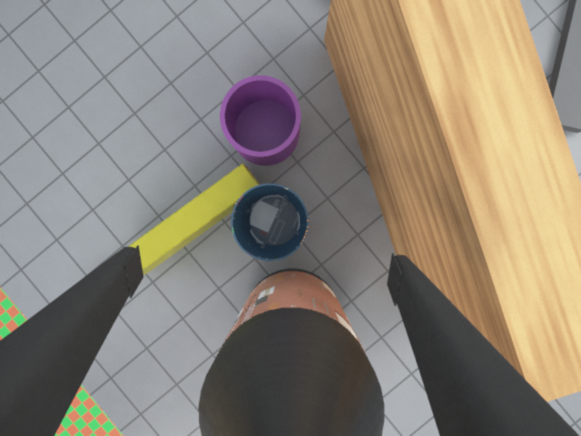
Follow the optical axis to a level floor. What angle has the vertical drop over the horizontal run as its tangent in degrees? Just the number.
89
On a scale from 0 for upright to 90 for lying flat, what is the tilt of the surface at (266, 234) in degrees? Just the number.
90
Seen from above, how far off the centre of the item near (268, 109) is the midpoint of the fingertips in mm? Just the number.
81
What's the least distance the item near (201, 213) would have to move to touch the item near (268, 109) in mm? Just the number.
5
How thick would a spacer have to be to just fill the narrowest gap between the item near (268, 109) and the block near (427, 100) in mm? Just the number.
36
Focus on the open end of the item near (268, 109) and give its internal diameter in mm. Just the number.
43
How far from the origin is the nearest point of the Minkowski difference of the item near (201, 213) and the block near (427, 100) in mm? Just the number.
75
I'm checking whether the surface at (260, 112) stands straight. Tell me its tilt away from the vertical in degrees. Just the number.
90
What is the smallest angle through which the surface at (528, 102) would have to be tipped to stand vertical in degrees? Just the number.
90
